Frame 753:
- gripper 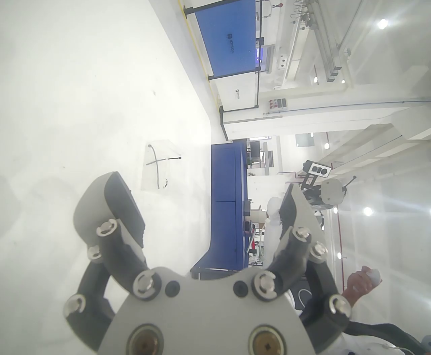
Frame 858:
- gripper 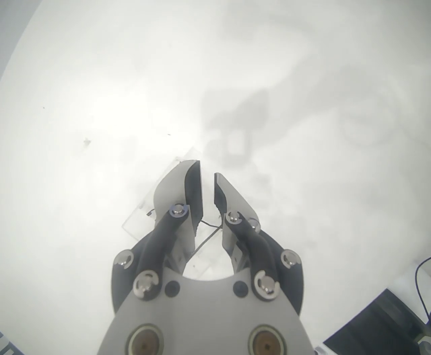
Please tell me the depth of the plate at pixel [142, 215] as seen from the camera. About 20cm from the camera.
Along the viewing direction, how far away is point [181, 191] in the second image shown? It's 10cm away.
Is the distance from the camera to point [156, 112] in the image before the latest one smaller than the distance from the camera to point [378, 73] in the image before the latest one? Yes
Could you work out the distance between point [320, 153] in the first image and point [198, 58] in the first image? 576cm or so.
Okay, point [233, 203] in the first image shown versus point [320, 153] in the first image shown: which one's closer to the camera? Closer: point [233, 203] in the first image shown
